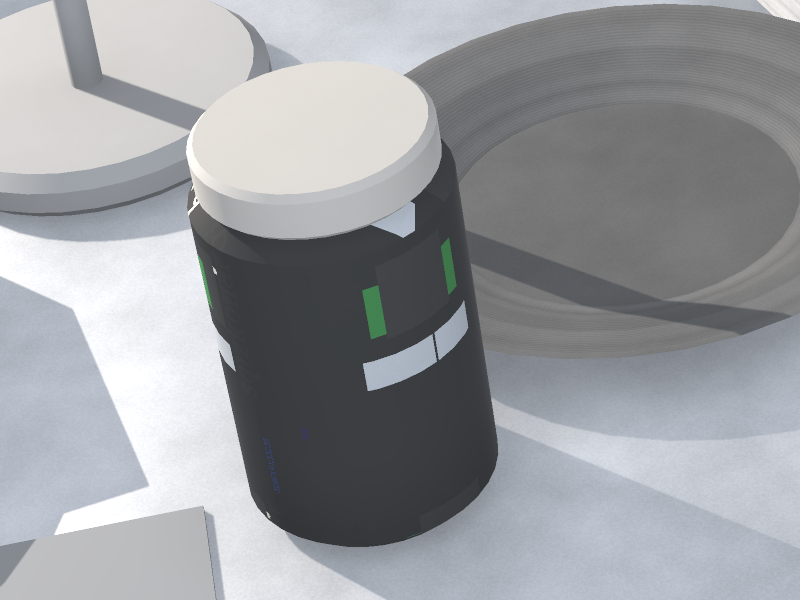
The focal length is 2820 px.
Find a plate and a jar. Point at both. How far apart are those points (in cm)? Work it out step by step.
Plate: at (626, 176), depth ~ 95.4 cm
Jar: at (343, 302), depth ~ 76.7 cm
Gap in the image plane ~ 10.1 cm
Depth gap = 95.4 - 76.7 = 18.7 cm
Distance = sqrt(gap in the image plane**2 + depth gap**2) = sqrt(10.1**2 + 18.7**2) = 21.3 cm
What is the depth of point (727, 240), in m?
0.92
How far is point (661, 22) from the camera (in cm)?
100.8
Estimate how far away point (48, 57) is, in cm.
104.4
